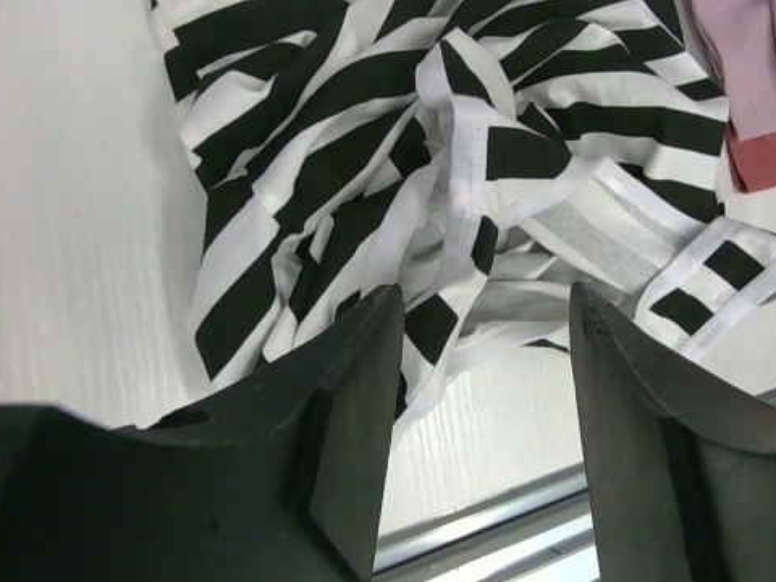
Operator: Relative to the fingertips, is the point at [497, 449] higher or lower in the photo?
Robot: Lower
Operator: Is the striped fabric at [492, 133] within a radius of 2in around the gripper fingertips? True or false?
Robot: False
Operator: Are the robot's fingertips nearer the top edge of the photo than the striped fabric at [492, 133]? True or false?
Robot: False
